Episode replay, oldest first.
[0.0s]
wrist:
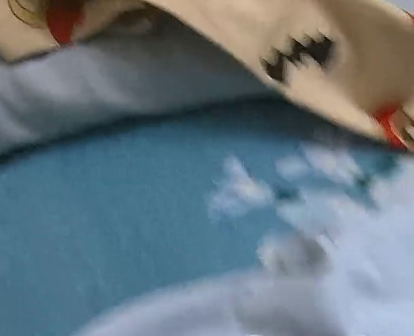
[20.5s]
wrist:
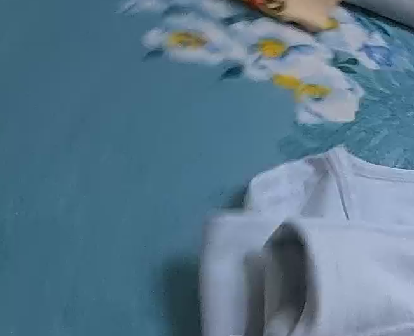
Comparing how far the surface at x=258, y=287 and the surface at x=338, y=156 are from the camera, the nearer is the surface at x=258, y=287.
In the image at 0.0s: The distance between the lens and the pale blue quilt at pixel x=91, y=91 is 19 cm.
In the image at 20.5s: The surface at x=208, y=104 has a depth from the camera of 23 cm.
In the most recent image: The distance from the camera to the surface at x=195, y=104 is 23 cm.
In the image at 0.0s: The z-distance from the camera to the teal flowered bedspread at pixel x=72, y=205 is 22 cm.
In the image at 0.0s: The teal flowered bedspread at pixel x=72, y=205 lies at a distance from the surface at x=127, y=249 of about 5 cm.
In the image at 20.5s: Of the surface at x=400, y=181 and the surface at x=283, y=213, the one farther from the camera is the surface at x=400, y=181.
